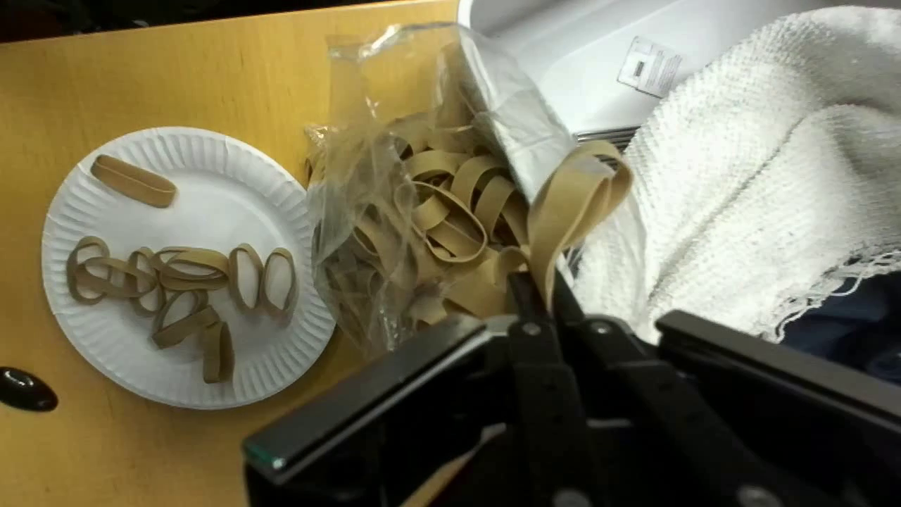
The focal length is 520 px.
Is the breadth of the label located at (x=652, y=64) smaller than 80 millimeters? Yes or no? yes
